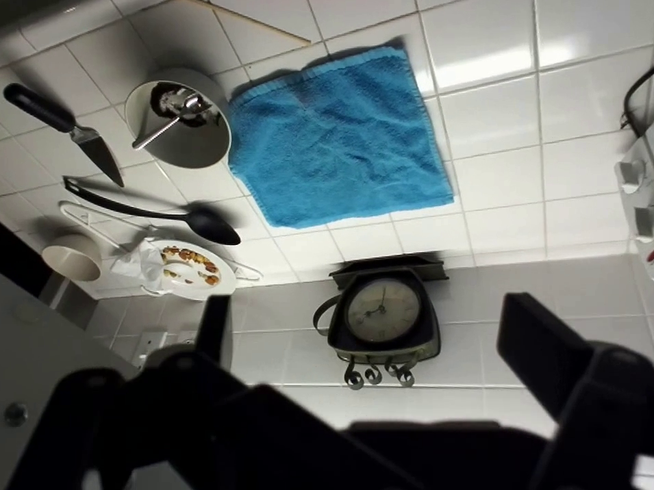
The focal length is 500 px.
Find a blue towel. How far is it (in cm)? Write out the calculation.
Pixel: (333, 156)
Edge pixels: (238, 177), (429, 120)
Apparent size = √((429 - 238)² + (177 - 120)²) = 199 px
Physical size ≈ 30.2 cm
Depth = focal length × physical size / apparent size = 500 × 30.2 / 199 = 75.9 cm
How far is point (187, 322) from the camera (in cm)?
109.5
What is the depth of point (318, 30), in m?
0.59
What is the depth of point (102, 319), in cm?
122.2
